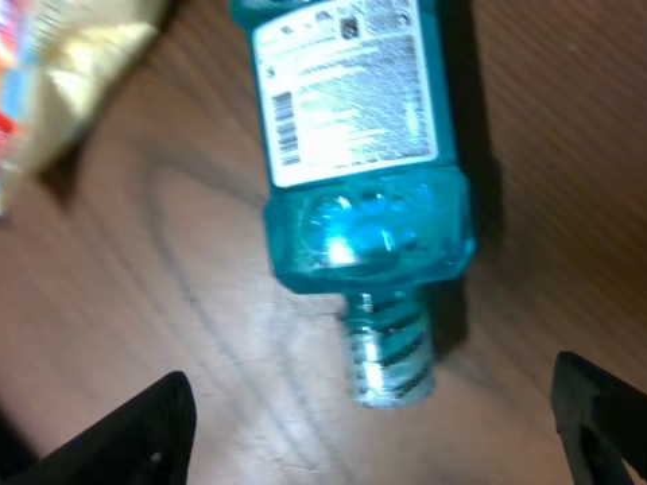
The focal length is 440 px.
In a frame centered on the bottle at (370,235) with image x pointing right, is the x coordinate of the packet at (31,55) positive or negative?
negative
After a horizontal flip of the image, would the packet at (31,55) sit on the right side of the bottle at (370,235)?
yes
